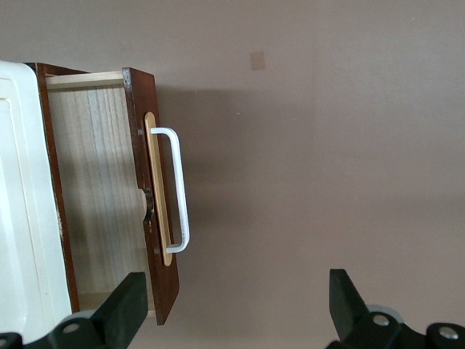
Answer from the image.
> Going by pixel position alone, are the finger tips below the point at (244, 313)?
no
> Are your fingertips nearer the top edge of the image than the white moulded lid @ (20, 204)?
no
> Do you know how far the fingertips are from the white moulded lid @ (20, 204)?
27.6 centimeters
